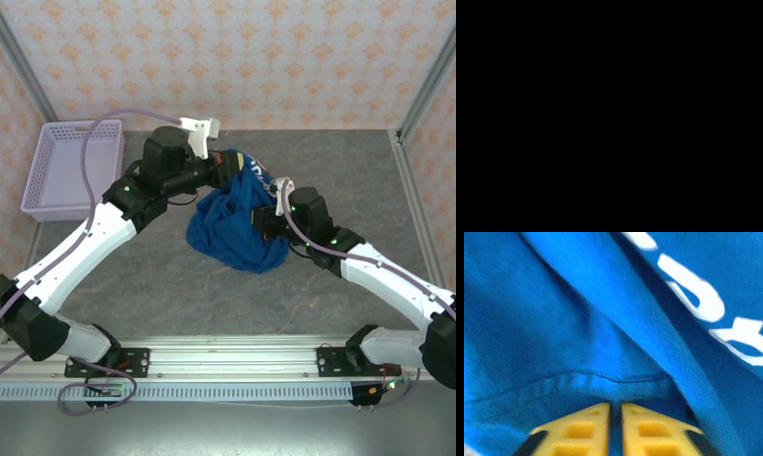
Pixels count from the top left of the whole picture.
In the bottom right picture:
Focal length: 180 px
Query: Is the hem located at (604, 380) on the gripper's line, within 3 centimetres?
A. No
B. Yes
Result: B. Yes
